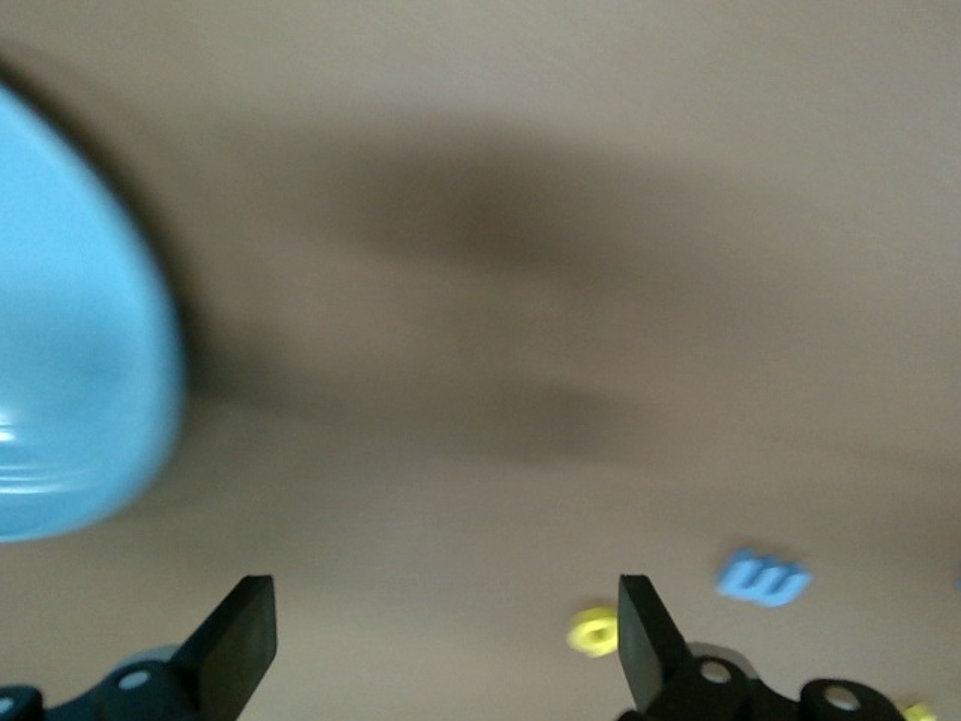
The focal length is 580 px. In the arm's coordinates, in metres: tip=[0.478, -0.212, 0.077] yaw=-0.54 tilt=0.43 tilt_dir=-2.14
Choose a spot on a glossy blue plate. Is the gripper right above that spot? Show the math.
Glossy blue plate: at (68, 377)
Going straight down, the gripper lands at: (461, 416)
Offset right in the picture ≈ -0.151 m
Offset up in the picture ≈ 0.024 m
Picture right, in the arm's axes = (cos(yaw), sin(yaw)) = (cos(-0.54), sin(-0.54)) = (0.858, -0.514)
Picture up, in the arm's axes = (-sin(yaw), cos(yaw)) = (0.514, 0.858)
Move = offset right * picture right + offset up * picture up = -0.151 * (0.858, -0.514) + 0.024 * (0.514, 0.858) = (-0.117, 0.098) m
Goal = tip + move = (0.478, -0.212) + (-0.117, 0.098) = (0.361, -0.114) m
Distance to move = sqrt((-0.117)^2 + 0.098^2) = 0.153 m
Lined up (within 0.02 m)? 0.153 >= 0.02, so no
